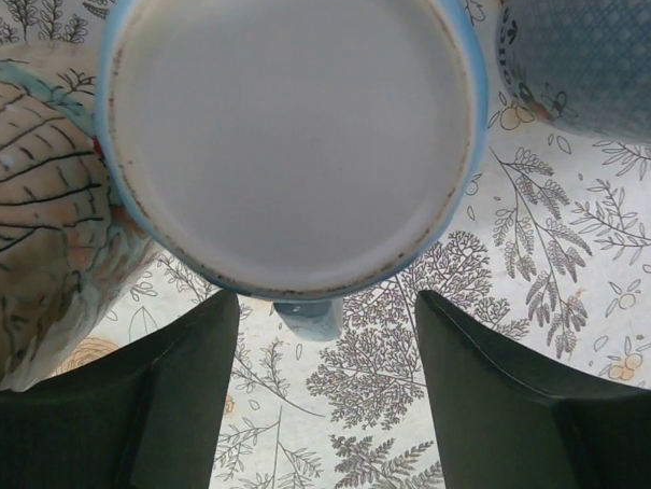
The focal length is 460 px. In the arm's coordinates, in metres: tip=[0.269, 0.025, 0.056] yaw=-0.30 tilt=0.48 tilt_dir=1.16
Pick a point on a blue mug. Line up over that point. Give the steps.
Blue mug: at (646, 55)
Going straight down, the gripper lands at: (324, 234)
Offset right in the image ~ 0.070 m
Offset up in the image ~ 0.072 m
Image right, in the arm's axes = (cos(yaw), sin(yaw)) = (cos(-0.30), sin(-0.30)) = (0.955, -0.296)
Image up, in the arm's axes = (-sin(yaw), cos(yaw)) = (0.296, 0.955)
Move = offset right * image right + offset up * image up = 0.070 * (0.955, -0.296) + 0.072 * (0.296, 0.955) = (0.088, 0.048) m
Goal = tip + move = (0.269, 0.025) + (0.088, 0.048) = (0.357, 0.073) m
Distance to move = sqrt(0.088**2 + 0.048**2) = 0.100 m
Lined up before moving (within 0.02 m)? 0.100 >= 0.02, so no
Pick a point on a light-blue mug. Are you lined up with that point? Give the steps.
Light-blue mug: at (291, 89)
Going straight down, the gripper lands at: (324, 234)
Offset right in the image ~ -0.008 m
Offset up in the image ~ 0.067 m
Image right, in the arm's axes = (cos(yaw), sin(yaw)) = (cos(-0.30), sin(-0.30)) = (0.955, -0.296)
Image up, in the arm's axes = (-sin(yaw), cos(yaw)) = (0.296, 0.955)
Move = offset right * image right + offset up * image up = -0.008 * (0.955, -0.296) + 0.067 * (0.296, 0.955) = (0.012, 0.066) m
Goal = tip + move = (0.269, 0.025) + (0.012, 0.066) = (0.281, 0.091) m
Distance to move = sqrt(0.012**2 + 0.066**2) = 0.067 m
Lined up (within 0.02 m)? 0.067 >= 0.02, so no
